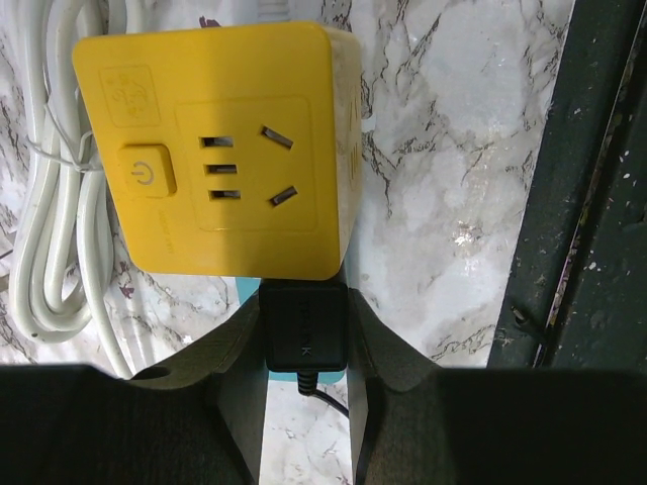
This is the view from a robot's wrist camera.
If I'm looking through this camera, how far away is pixel (20, 284) in centimetres? Reply in plain English.
The distance between the lens and pixel (20, 284) is 17.6 cm.
Pixel (281, 201) — depth in centimetres? Reply in plain English.
Pixel (281, 201) is at a depth of 9.5 cm.
i need the depth for pixel (56, 238)
Answer in centimetres. Reply in plain English.
Pixel (56, 238) has a depth from the camera of 17.6 cm.
